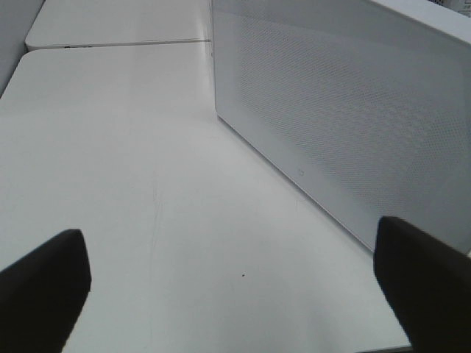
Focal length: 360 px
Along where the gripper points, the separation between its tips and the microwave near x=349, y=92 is 21.0cm.
